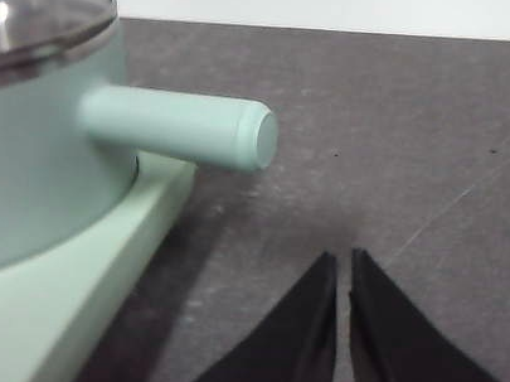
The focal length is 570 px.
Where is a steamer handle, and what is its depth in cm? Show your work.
Location: (180, 126)
Endpoints: (78, 114), (277, 139)
Span in the image = √((277 - 78)² + (139 - 114)²) = 201 px
Actual span ≈ 8.9 cm
Distance from the camera = focal length · actual span / span in the image = 570 · 8.9 / 201 = 25.2 cm
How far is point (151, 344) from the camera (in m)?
0.286
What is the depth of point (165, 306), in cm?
30.7
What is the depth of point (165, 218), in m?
0.311
